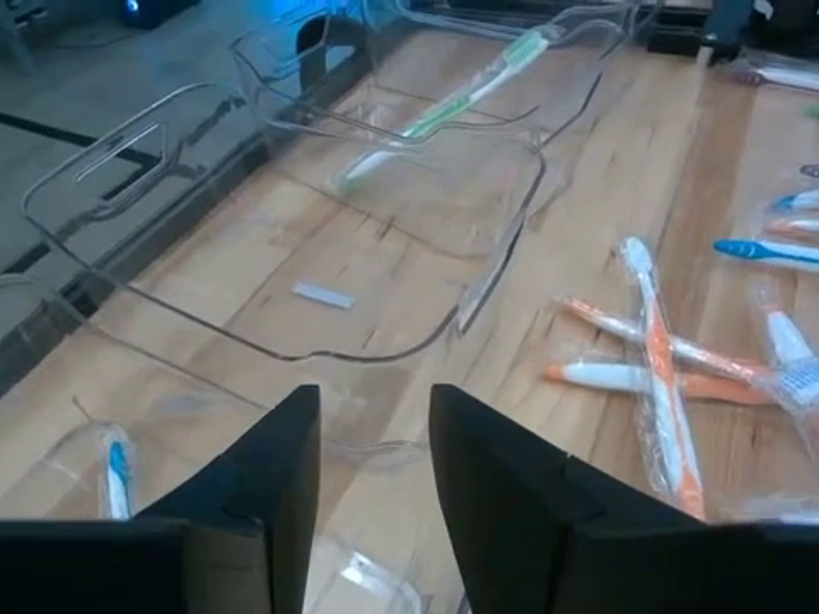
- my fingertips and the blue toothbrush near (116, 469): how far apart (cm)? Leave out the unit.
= 22.7
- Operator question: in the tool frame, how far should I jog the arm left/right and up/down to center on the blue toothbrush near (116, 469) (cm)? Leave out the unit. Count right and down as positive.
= [-12.4, 12.1]
